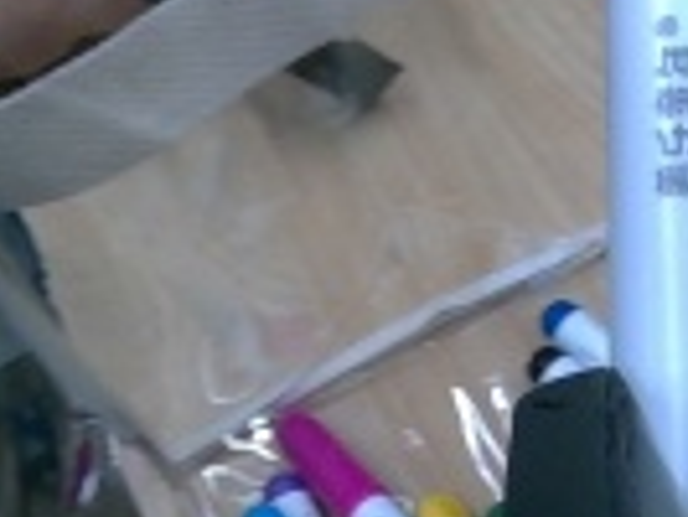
Q: Work out how far the spot at pixel <33, 43> is from the spot at pixel <328, 147>.
A. 6.2 centimeters B. 3.7 centimeters C. 2.2 centimeters D. 10.4 centimeters
A: D. 10.4 centimeters
Q: how far away is the spot at pixel <638, 152> from the camera in this shot
A. 5.5 centimeters B. 11.1 centimeters
A: B. 11.1 centimeters
Q: Which one is closer up, the spot at pixel <669, 183> or the spot at pixel <437, 85>?
A. the spot at pixel <437, 85> B. the spot at pixel <669, 183>
A: B. the spot at pixel <669, 183>
Q: please estimate depth for the spot at pixel <328, 147>
A. 21.3 centimeters B. 10.4 centimeters C. 89.9 centimeters D. 43.7 centimeters
A: D. 43.7 centimeters
Q: Along the viewing direction, how far away is the spot at pixel <447, 162>?
A. 20.9 centimeters B. 42.1 centimeters C. 84.9 centimeters
A: B. 42.1 centimeters
Q: Give me the direct distance from the spot at pixel <437, 85> to the spot at pixel <669, 183>.
A. 8.9 centimeters B. 4.6 centimeters C. 17.4 centimeters D. 34.0 centimeters
A: D. 34.0 centimeters
Q: Camera-to-spot at pixel <33, 43> range?
A. 42.7 centimeters B. 19.4 centimeters
A: A. 42.7 centimeters
Q: From the camera, how far is the spot at pixel <266, 379>?
A. 9.2 centimeters B. 79.8 centimeters C. 18.9 centimeters D. 38.9 centimeters
A: D. 38.9 centimeters
